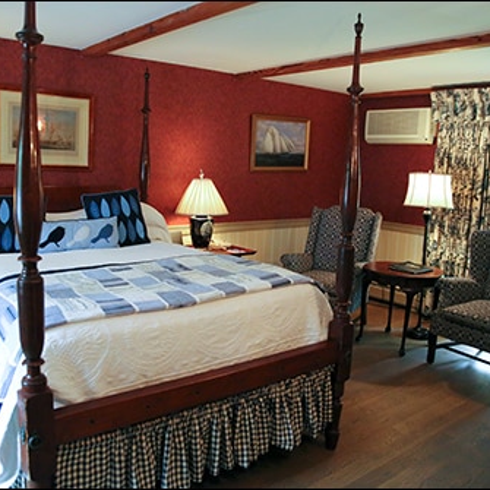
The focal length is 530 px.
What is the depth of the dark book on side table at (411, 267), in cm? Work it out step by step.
Opposite edges: (390, 264), (431, 271)
True size ≈ 33.1 cm
Size in the image = √((431 − 390)² + (271 − 264)²) = 42 px
Depth = focal length × true size ÷ size in the image = 530 × 33.1 ÷ 42 = 417.7 cm
